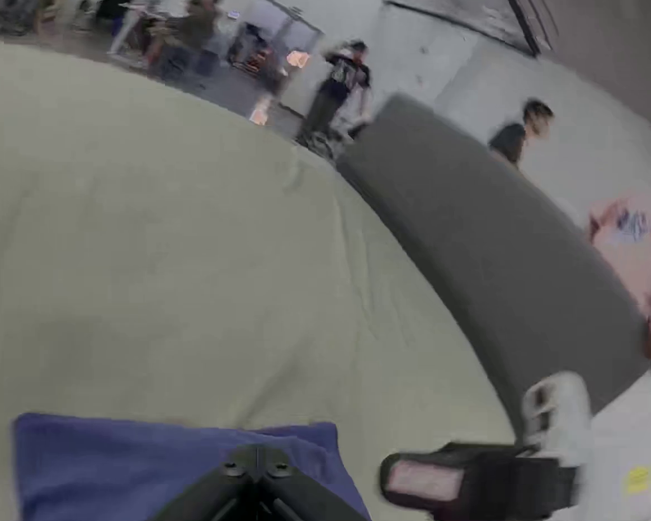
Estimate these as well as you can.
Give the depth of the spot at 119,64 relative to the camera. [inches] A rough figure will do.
Approx. 112 in.

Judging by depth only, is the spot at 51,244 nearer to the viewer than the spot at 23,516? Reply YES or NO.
NO.

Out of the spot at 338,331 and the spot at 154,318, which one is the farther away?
The spot at 338,331.

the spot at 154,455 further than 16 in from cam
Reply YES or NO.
NO.

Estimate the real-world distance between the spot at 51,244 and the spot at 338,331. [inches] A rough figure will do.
Approx. 16 in.

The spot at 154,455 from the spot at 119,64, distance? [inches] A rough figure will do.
Approx. 170 in.

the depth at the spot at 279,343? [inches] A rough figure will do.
Approx. 15 in.

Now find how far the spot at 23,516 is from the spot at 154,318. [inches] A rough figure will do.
Approx. 9 in.

